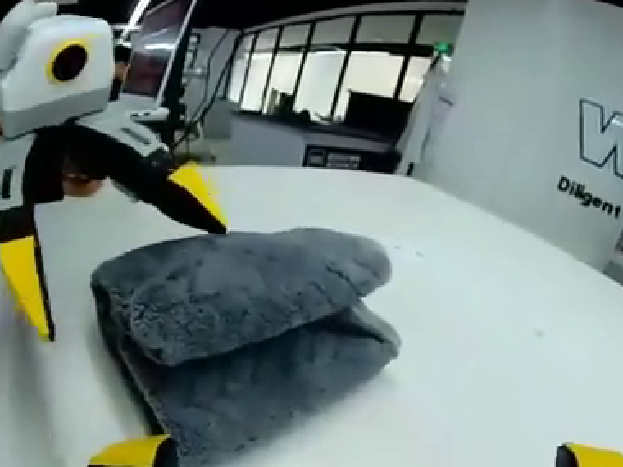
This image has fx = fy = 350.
Guess how far the spot at pixel (451, 143) is from the lens. In metres, please. approximately 2.58 meters
Looking at this photo, would you say the spot at pixel (427, 76) is nearer to the camera than the spot at pixel (574, 262)? Answer yes or no. no
Which is at a greater distance from the camera, the spot at pixel (613, 238) or the spot at pixel (566, 249)? the spot at pixel (566, 249)
Is the spot at pixel (451, 149) nearer than 1.4 meters to the camera or not? Answer yes or no. no
Estimate the camera's range to the spot at pixel (450, 131). In metres, please. approximately 2.57 meters
